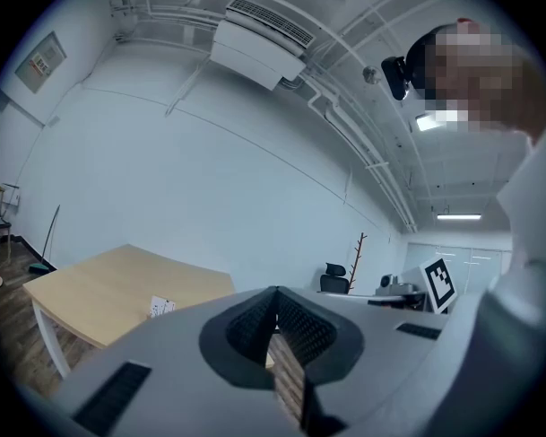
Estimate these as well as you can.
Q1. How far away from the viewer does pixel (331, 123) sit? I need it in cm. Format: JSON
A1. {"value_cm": 135.5}

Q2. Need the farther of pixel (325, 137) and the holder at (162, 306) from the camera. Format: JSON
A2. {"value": "pixel (325, 137)"}

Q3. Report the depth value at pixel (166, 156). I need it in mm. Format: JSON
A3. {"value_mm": 962}

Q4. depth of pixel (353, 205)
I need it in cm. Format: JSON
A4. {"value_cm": 207.7}

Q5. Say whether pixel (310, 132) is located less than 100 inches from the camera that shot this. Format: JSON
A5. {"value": true}

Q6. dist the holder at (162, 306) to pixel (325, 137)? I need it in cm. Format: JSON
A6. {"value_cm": 246.3}

